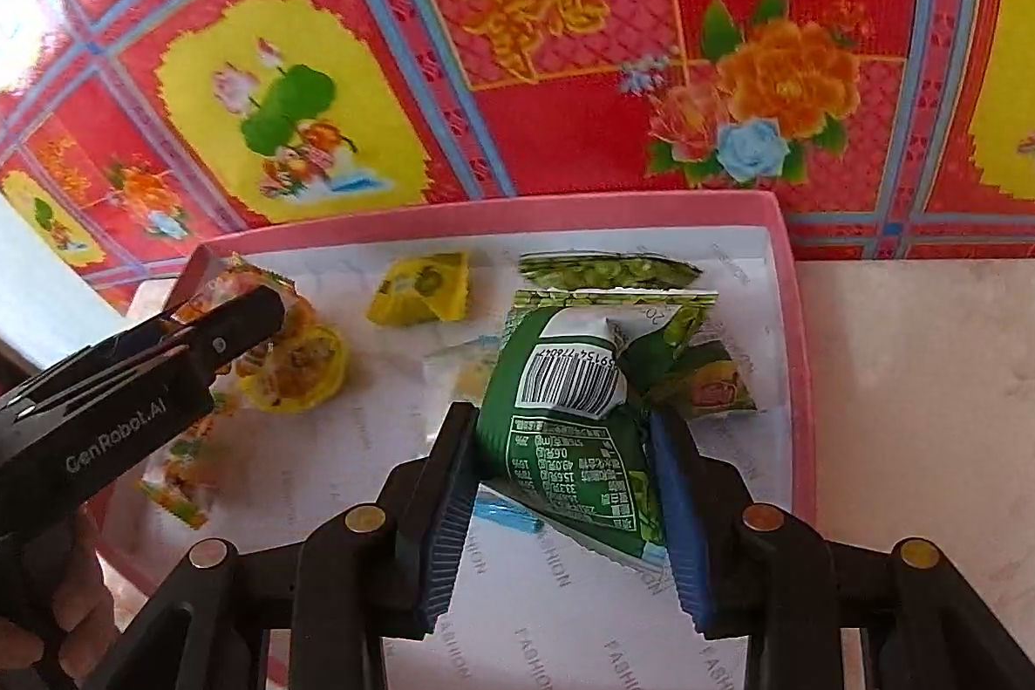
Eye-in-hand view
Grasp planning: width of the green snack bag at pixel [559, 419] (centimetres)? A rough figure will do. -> 3 centimetres
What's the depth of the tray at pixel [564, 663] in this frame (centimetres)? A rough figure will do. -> 12 centimetres
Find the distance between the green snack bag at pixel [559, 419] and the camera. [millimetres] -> 102 millimetres
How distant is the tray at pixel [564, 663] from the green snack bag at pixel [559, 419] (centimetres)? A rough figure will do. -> 8 centimetres
